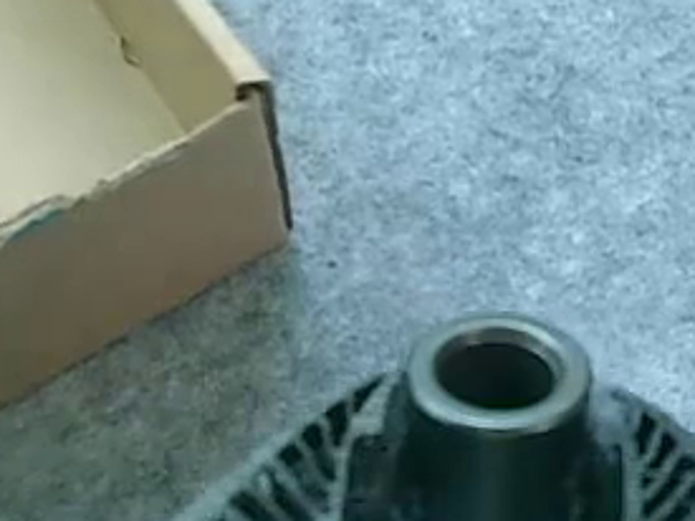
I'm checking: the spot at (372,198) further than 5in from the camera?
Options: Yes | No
Yes
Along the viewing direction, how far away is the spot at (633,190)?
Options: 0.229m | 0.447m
0.229m
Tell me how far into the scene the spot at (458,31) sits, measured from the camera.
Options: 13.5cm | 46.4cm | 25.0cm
25.0cm
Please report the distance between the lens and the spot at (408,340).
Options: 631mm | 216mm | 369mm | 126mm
216mm
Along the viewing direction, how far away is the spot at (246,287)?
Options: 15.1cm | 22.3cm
22.3cm
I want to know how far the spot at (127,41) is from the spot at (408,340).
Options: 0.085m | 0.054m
0.085m
